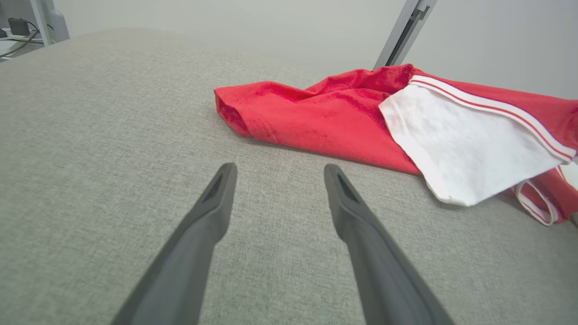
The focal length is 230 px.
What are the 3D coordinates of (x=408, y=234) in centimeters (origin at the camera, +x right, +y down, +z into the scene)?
(9.1, 5.5, 17.9)

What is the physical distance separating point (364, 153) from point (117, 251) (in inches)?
7.77

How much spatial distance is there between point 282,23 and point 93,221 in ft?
2.129

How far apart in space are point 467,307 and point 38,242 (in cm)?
26.4

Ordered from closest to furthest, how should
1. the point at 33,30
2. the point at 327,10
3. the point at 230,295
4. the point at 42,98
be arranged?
the point at 230,295 → the point at 42,98 → the point at 327,10 → the point at 33,30

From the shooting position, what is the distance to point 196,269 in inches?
2.57

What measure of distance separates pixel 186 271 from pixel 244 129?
0.499 feet

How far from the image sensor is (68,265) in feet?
0.391

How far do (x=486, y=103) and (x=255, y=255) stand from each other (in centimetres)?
25.4

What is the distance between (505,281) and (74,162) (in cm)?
32.7

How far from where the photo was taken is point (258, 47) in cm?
66.9

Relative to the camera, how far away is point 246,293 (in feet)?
0.428

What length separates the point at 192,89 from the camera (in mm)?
248

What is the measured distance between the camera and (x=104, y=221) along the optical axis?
0.450ft

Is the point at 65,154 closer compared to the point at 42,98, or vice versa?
the point at 65,154

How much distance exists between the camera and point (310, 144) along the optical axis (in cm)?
21.0

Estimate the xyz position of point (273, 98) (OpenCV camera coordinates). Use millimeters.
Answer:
(-16, -65, 233)

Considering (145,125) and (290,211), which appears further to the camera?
(145,125)

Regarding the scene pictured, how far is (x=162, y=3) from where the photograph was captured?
61.8 cm

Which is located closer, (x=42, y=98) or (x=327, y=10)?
(x=42, y=98)

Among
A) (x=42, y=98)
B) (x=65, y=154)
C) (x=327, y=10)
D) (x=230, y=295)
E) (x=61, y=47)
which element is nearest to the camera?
(x=230, y=295)

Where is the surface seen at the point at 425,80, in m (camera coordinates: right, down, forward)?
(0.144, -0.087, 0.244)

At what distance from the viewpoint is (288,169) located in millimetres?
197
